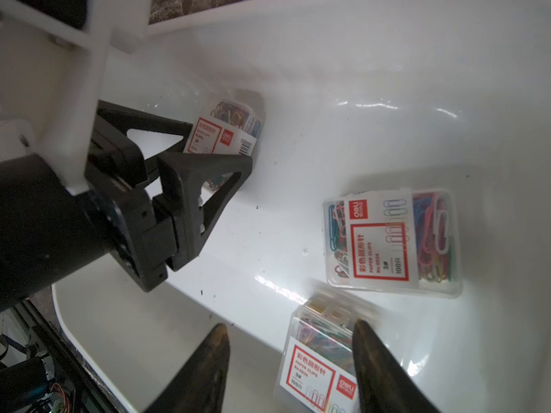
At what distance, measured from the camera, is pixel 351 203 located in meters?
0.130

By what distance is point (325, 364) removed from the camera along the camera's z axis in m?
0.139

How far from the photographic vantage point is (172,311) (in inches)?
9.61

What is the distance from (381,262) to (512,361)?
84mm

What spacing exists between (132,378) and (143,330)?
45 millimetres

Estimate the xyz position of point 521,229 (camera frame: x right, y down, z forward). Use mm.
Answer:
(128, 11, 112)

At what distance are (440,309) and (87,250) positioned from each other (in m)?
0.192

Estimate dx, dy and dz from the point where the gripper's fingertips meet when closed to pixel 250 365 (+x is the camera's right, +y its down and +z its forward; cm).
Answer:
(-2.6, 7.0, 9.5)

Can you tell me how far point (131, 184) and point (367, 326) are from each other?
0.130 meters

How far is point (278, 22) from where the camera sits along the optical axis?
11.1cm

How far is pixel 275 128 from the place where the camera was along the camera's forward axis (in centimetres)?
18.3

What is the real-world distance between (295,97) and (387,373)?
162 millimetres

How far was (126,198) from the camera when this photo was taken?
0.105 m

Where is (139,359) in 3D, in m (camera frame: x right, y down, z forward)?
(-0.114, 0.121, 0.204)

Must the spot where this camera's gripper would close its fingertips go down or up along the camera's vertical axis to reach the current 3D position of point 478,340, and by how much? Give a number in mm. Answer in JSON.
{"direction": "down", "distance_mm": 20}

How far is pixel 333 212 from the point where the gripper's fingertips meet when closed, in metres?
0.070

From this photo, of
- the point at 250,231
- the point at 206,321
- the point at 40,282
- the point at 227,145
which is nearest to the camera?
the point at 40,282

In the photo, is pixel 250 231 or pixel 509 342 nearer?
pixel 509 342

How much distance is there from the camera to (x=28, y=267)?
10.2cm

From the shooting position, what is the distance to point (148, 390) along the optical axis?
0.181m

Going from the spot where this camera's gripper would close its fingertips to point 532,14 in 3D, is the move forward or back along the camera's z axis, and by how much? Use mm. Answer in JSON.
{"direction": "back", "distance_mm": 32}

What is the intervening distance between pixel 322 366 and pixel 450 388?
7.5 centimetres

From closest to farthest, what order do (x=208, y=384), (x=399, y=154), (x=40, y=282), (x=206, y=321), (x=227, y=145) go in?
1. (x=208, y=384)
2. (x=40, y=282)
3. (x=399, y=154)
4. (x=227, y=145)
5. (x=206, y=321)

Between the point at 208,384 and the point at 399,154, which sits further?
the point at 399,154

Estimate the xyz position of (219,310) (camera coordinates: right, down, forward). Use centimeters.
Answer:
(-5.1, 9.0, 21.9)

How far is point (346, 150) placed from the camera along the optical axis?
0.503ft
